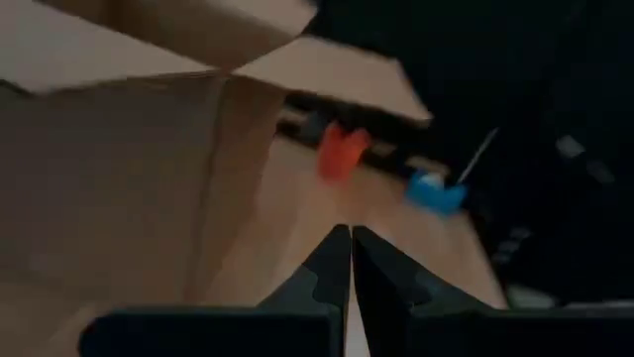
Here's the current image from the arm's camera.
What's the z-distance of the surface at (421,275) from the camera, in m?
0.069 m

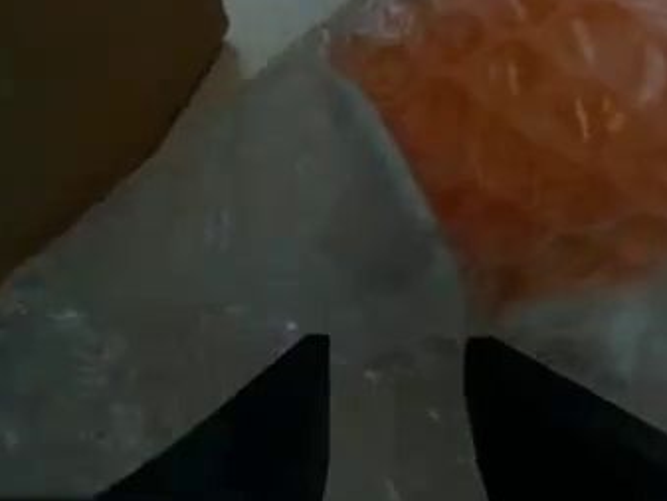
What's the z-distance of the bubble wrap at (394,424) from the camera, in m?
0.150 m

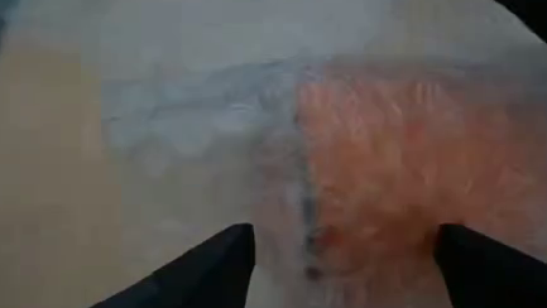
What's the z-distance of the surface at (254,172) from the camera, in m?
0.229 m

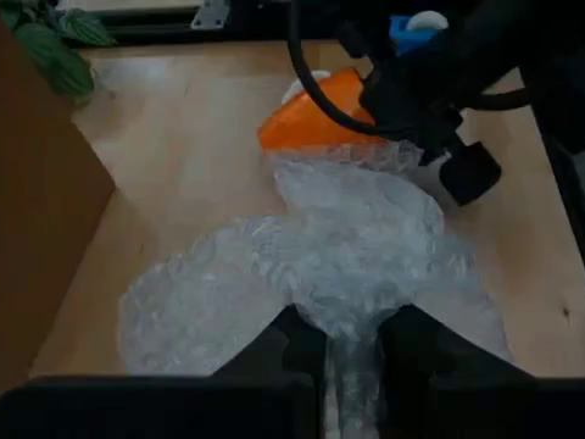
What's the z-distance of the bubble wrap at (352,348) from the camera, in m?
0.080 m

